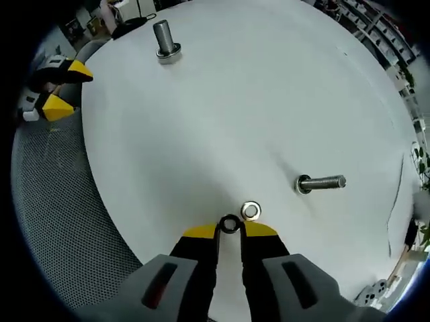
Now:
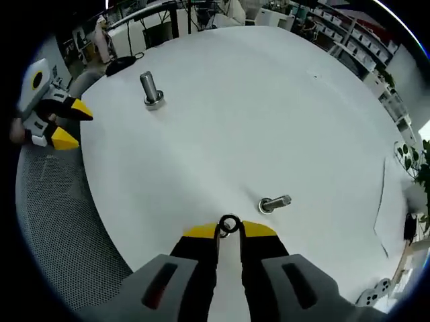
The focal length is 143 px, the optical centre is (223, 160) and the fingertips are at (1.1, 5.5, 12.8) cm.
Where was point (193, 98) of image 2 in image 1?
[216, 52]
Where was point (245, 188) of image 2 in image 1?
[281, 161]
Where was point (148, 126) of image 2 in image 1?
[160, 83]
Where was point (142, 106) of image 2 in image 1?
[153, 60]
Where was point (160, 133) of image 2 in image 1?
[174, 92]
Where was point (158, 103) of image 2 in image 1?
[173, 56]
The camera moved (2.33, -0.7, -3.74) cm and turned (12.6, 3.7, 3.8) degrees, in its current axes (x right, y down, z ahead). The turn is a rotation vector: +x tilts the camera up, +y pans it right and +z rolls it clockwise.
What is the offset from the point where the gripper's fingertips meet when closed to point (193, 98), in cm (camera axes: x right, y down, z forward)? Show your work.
Same point in image 1: (216, 52)
Lens distortion: too large to triangulate
Depth by eye ≈ 23.1 cm
Right of the camera ≈ -5.4 cm
Down from the camera ≈ -11.0 cm
Offset = (right, down, depth) − fingertips = (-5.4, -11.0, 23.1) − (1.1, 5.5, 12.8) = (-6.5, -16.5, 10.3) cm
If I closed now, would that point be between the fingertips? no
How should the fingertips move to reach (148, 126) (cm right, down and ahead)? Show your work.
Same point in image 1: (160, 83)
Lens distortion: too large to triangulate
Depth by eye ≈ 20.3 cm
Right of the camera ≈ -12.1 cm
Down from the camera ≈ -5.5 cm
Offset = (right, down, depth) − fingertips = (-12.1, -5.5, 20.3) − (1.1, 5.5, 12.8) = (-13.2, -11.0, 7.5) cm
If I closed now, would that point be between the fingertips? no
